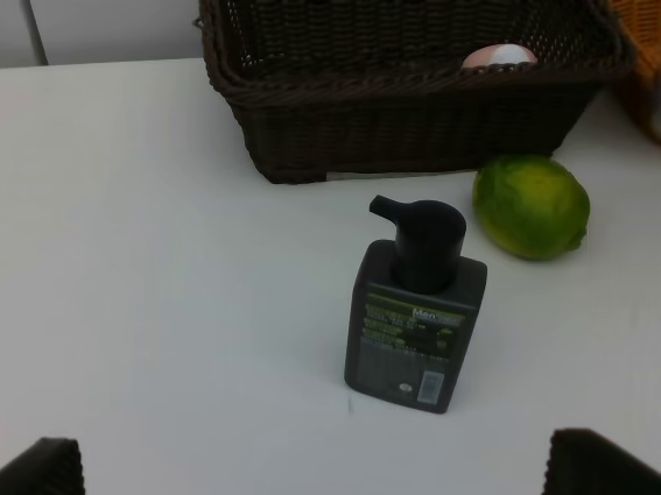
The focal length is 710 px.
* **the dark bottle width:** 6.1 centimeters.
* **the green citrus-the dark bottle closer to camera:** The dark bottle.
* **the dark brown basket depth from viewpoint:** 45.7 centimeters.
